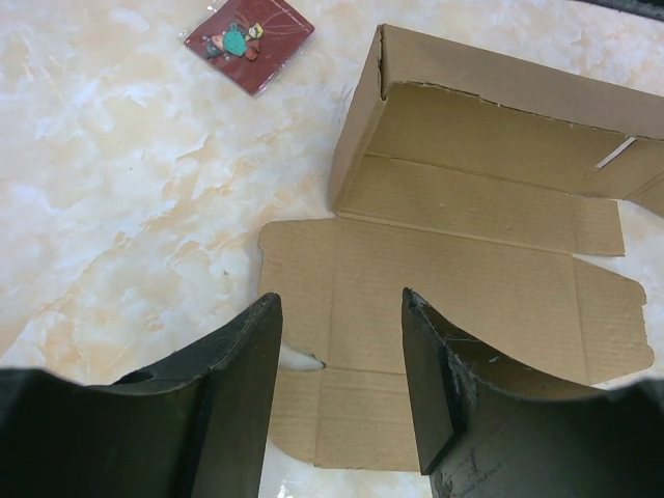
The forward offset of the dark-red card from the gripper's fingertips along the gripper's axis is 200 mm.
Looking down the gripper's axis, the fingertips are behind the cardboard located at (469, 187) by 135 mm.
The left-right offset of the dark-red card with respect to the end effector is 61 mm to the left.
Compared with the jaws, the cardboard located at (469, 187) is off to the right.
